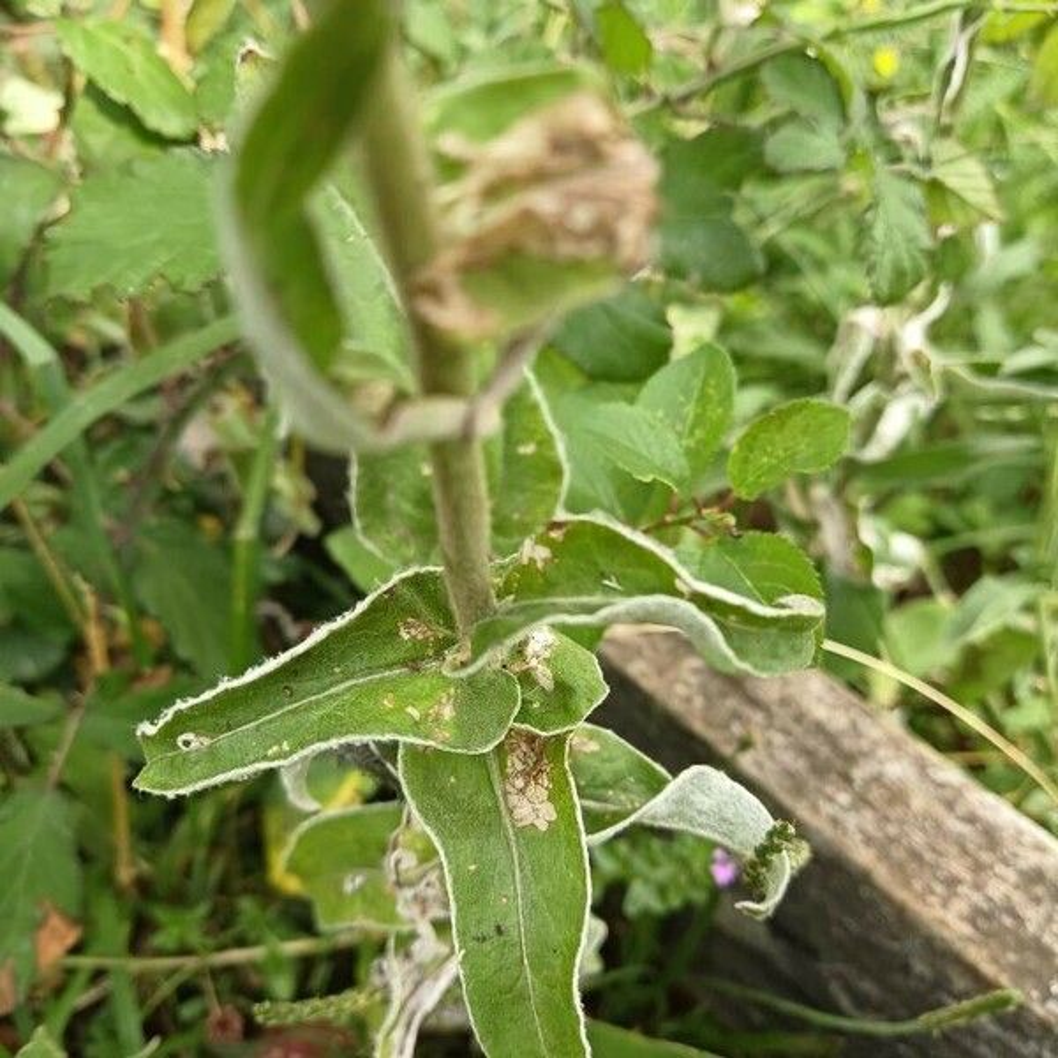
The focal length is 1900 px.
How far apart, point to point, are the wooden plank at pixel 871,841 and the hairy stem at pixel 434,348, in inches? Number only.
10.1

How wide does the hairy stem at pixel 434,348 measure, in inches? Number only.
0.3

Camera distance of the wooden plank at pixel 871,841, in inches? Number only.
19.8

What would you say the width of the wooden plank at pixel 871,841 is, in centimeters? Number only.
7.7

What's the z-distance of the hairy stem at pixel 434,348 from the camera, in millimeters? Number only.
300

